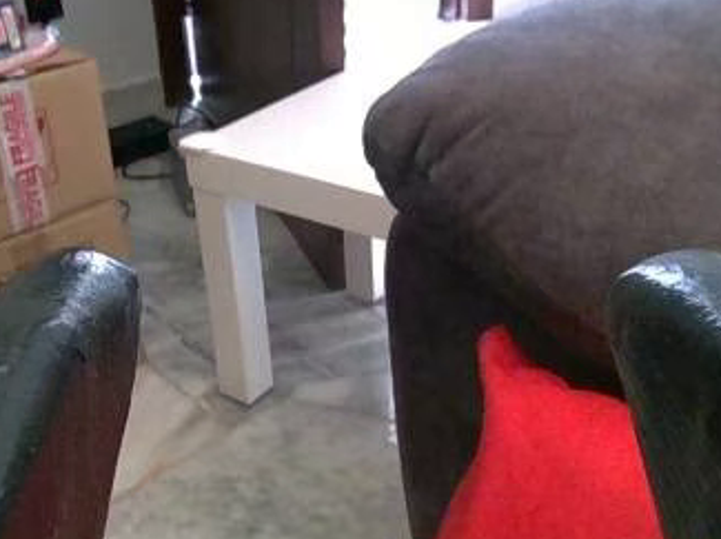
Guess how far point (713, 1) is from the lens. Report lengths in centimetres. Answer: Close to 54.0 centimetres.
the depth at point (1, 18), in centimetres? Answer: 96.7 centimetres, roughly.
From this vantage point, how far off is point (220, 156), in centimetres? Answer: Around 94.4 centimetres.
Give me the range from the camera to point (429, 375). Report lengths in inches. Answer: That's 21.7 inches.
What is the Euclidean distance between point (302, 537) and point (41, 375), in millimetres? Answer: 914 millimetres or so.
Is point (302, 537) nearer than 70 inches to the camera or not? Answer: yes
